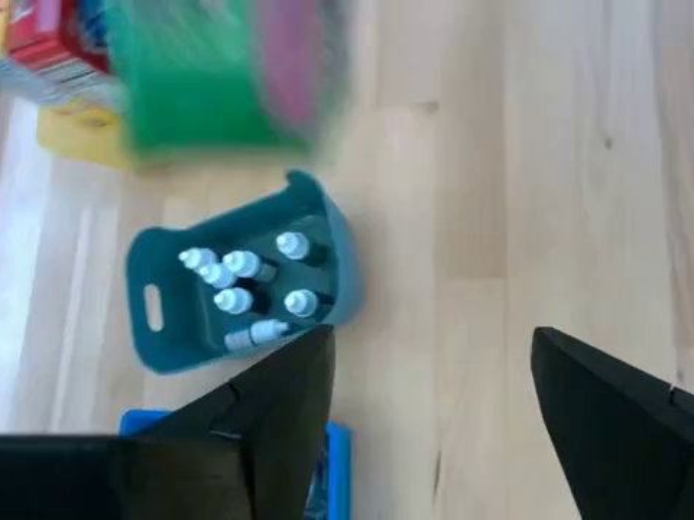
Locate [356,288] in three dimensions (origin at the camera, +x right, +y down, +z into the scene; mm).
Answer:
(7, 19, 307)

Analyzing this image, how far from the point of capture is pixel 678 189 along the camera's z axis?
26.3 centimetres

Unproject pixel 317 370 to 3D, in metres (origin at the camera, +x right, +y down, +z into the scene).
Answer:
(-0.005, 0.021, 0.088)

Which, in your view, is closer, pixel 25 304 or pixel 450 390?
pixel 450 390

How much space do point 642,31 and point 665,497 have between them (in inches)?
12.93

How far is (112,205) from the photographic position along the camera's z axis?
43.6cm

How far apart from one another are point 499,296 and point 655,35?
0.646 feet

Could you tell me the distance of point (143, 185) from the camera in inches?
16.75

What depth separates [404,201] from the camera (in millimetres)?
329

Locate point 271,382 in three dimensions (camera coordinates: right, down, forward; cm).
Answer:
(-1.2, 2.0, 7.6)

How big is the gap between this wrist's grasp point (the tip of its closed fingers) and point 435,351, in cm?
20.1

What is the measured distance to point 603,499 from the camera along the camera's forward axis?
7.3 cm

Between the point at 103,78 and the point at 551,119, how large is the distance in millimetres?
307

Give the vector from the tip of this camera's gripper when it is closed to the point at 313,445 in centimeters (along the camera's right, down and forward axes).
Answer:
(-2.6, 1.5, -2.0)

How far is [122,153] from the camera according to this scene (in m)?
0.410

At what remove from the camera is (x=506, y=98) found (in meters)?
0.314

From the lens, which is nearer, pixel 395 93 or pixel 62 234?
pixel 395 93

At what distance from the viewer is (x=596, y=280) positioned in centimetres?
27.1

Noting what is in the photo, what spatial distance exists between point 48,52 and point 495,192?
301 millimetres

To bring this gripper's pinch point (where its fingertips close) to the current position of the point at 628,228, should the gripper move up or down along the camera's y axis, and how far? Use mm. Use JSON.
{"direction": "up", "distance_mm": 39}

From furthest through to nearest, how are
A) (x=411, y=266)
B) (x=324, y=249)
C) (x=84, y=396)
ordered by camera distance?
(x=84, y=396) > (x=324, y=249) > (x=411, y=266)

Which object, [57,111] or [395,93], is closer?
[395,93]

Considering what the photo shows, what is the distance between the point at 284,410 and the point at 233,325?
0.298 m

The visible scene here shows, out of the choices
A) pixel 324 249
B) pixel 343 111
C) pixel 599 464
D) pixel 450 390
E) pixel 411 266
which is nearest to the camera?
pixel 599 464

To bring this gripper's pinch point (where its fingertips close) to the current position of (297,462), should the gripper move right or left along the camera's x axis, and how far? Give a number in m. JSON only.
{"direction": "left", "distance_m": 0.028}

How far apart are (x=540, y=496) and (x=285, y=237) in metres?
0.221

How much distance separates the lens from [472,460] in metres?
0.280
